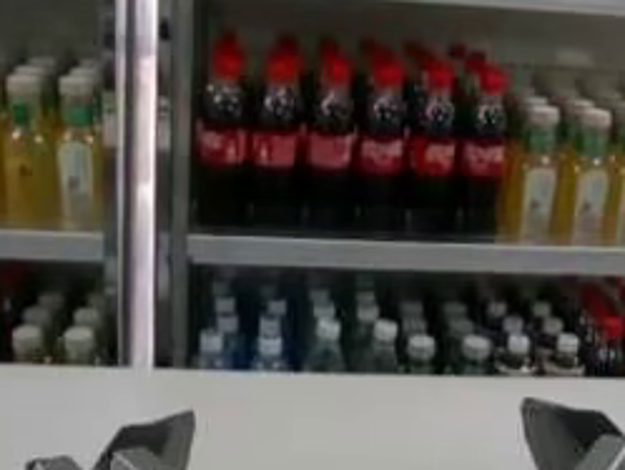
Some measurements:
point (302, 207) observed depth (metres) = 1.150
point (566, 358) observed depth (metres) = 1.189
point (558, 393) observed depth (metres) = 0.598
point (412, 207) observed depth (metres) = 1.150
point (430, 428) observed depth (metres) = 0.543
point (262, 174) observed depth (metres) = 1.121
